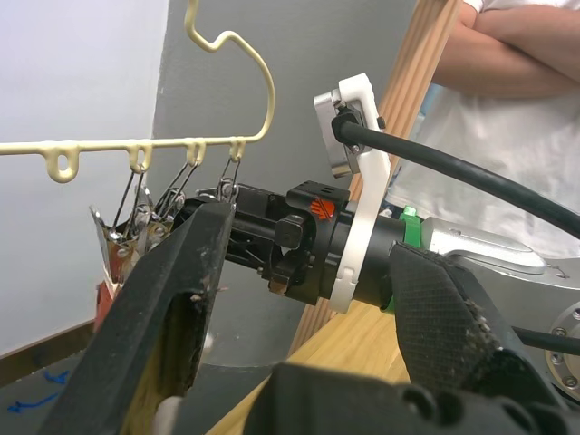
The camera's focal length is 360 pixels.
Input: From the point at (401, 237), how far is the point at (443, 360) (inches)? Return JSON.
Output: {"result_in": 3.6}
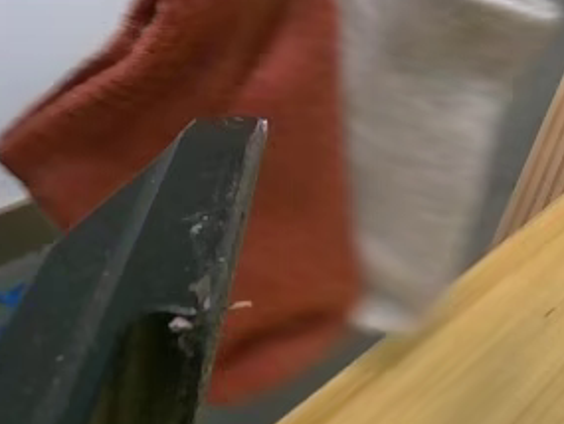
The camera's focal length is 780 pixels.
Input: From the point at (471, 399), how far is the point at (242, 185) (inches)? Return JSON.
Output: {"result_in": 10.3}
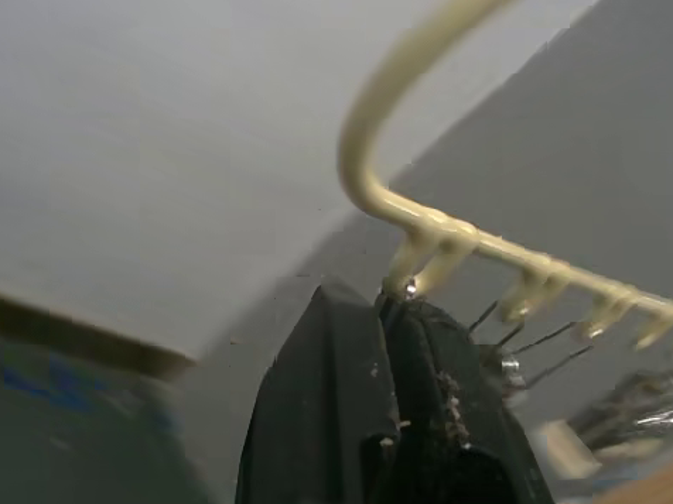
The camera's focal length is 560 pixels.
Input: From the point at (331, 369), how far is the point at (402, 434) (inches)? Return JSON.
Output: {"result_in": 0.5}
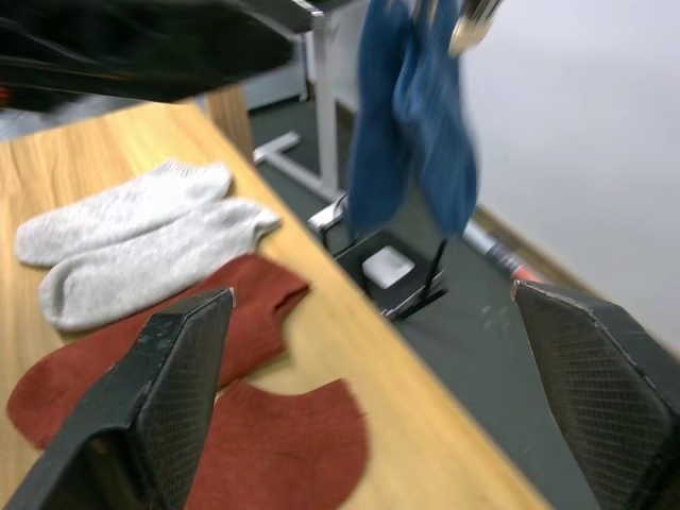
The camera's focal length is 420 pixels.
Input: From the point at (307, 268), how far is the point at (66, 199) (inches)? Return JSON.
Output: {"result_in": 9.6}
